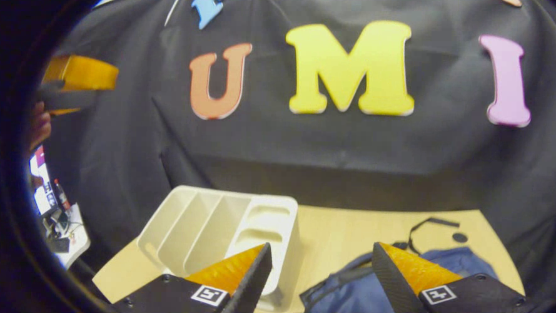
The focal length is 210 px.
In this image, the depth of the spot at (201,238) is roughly 36 centimetres.
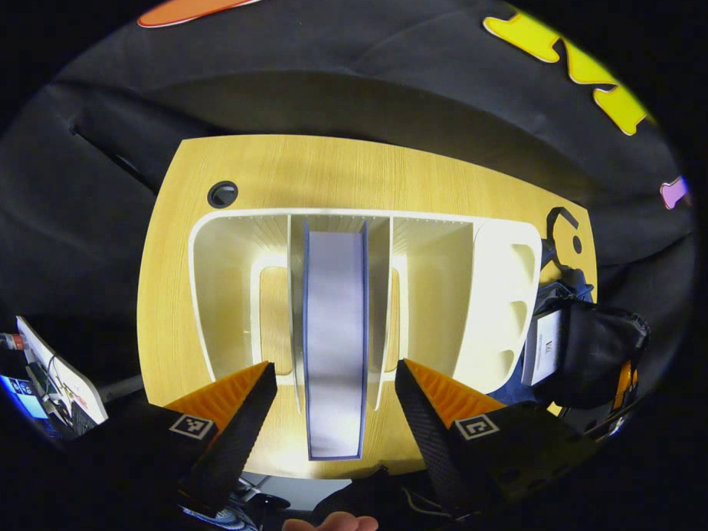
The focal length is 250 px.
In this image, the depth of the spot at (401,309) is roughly 35 centimetres.
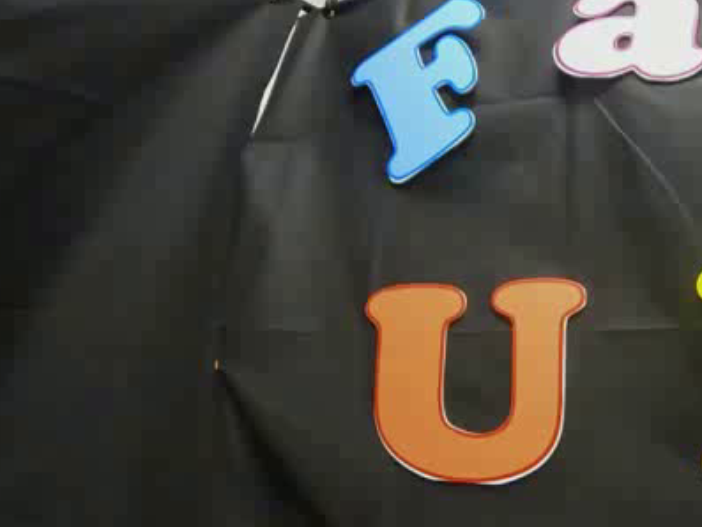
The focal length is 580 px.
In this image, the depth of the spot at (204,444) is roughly 77 centimetres.
